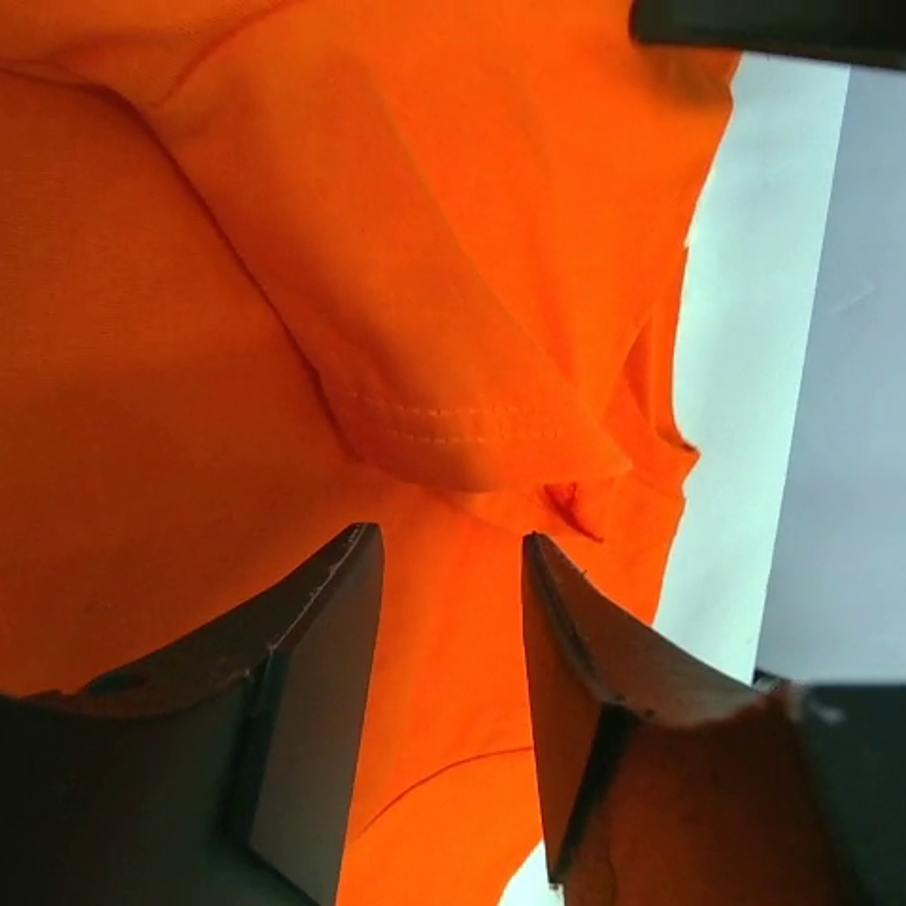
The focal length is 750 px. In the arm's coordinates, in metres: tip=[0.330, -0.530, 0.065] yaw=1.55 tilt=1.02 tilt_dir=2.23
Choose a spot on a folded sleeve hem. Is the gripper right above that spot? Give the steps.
Folded sleeve hem: at (459, 423)
Where the gripper would land: (336, 506)
Offset right in the image ≈ 0.013 m
Offset up in the image ≈ 0.021 m
Image right, in the arm's axes = (cos(yaw), sin(yaw)) = (cos(1.55), sin(1.55)) = (0.021, 1.000)
Image up, in the arm's axes = (-sin(yaw), cos(yaw)) = (-1.000, 0.021)
Move = offset right * image right + offset up * image up = 0.013 * (0.021, 1.000) + 0.021 * (-1.000, 0.021) = (-0.021, 0.013) m
Target = tip + move = (0.330, -0.530) + (-0.021, 0.013) = (0.309, -0.517) m
Distance to move = sqrt((-0.021)^2 + 0.013^2) = 0.025 m
Lined up (within 0.02 m)? 0.025 >= 0.02, so no
